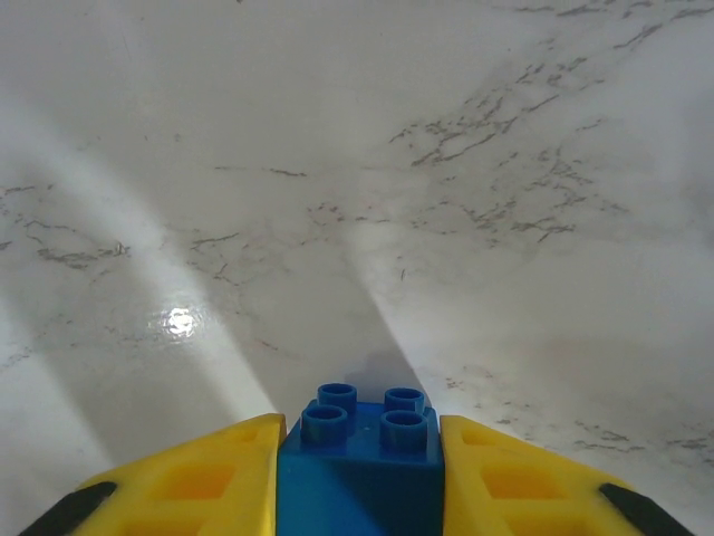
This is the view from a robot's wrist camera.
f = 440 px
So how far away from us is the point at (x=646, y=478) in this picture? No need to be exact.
102 millimetres.
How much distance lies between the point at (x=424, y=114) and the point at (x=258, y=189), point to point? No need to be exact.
46 millimetres.
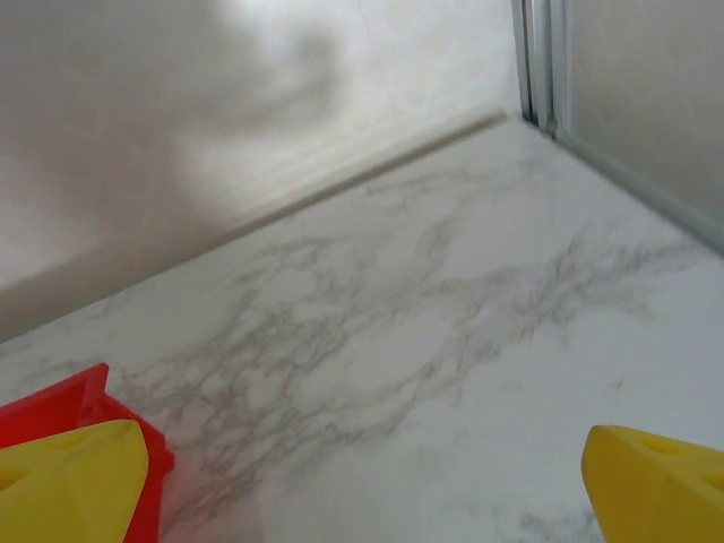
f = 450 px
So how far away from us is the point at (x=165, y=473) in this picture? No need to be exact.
290 millimetres.
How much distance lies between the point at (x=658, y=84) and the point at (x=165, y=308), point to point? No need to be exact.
448 millimetres.
